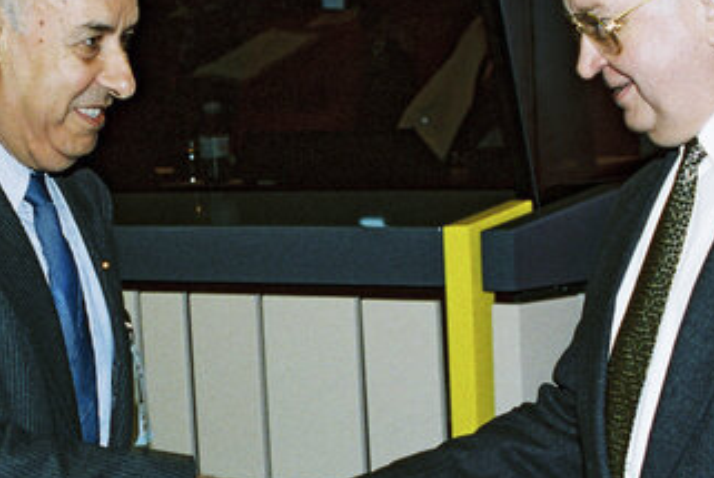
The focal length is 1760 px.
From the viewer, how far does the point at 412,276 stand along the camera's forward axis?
140 inches

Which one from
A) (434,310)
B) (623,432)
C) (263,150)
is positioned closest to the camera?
(623,432)

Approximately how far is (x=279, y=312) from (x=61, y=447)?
1.56 metres

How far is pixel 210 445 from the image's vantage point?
3.92 meters

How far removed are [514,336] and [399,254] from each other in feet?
0.95

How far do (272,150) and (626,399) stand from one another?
2.39 m

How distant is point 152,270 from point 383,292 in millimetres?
575

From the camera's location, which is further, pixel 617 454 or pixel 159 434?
pixel 159 434

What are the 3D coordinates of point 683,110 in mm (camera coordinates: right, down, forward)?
(377, -148, 2089)

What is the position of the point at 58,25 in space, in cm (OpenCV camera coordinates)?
(-40, -29, 236)

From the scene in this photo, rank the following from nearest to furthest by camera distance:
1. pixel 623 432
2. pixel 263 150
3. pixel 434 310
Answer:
pixel 623 432 < pixel 434 310 < pixel 263 150

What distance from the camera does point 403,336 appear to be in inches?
142

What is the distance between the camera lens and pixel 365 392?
368cm

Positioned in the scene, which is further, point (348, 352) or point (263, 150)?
point (263, 150)

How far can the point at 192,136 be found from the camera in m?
4.51

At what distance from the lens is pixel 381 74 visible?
4.19 m

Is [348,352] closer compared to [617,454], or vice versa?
[617,454]

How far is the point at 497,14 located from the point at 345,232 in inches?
20.9

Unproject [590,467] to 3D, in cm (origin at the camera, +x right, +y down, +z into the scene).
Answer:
(28, 27, 210)

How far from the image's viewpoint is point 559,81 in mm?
3674

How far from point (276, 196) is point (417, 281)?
0.74m

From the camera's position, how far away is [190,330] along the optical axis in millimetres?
3927

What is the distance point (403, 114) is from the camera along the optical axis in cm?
413
